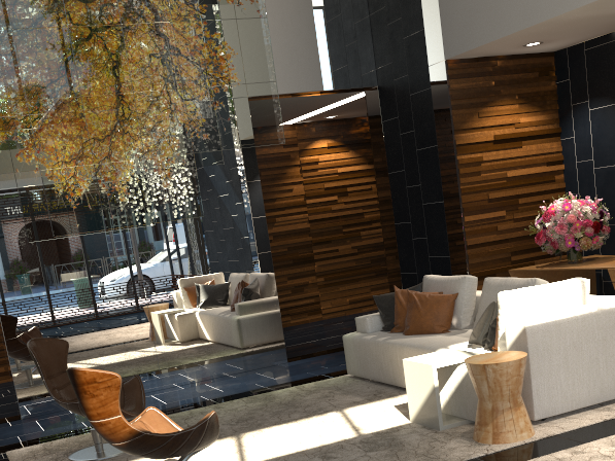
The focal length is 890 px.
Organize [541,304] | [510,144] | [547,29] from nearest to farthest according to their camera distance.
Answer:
[541,304]
[547,29]
[510,144]

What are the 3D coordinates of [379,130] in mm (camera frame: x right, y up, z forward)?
(807, 1089, 10231)

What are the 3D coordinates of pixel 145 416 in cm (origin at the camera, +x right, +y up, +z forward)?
(-100, -114, 538)

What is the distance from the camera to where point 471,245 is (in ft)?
29.3

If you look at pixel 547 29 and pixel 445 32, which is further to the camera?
pixel 445 32

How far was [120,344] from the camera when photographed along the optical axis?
8.87 m

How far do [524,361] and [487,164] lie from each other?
396cm

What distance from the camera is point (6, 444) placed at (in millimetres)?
7434

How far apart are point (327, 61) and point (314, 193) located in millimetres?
3328

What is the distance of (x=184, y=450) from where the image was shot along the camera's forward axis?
4.99 metres

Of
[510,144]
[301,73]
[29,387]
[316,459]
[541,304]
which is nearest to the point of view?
[316,459]

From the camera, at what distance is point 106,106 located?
8.02 m

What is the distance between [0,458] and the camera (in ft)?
22.7

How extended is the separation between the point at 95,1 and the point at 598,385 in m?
5.23

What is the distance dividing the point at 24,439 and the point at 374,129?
5.16m

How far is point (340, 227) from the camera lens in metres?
13.1

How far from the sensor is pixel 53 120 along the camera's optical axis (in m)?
7.83

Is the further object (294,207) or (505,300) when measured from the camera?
(294,207)

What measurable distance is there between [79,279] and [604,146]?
5.26m

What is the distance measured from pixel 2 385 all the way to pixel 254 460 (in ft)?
20.5

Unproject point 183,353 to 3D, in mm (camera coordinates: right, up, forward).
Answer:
(-1278, -1267, 9129)

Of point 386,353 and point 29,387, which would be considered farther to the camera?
point 29,387

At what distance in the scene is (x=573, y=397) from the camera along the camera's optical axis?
18.8 feet
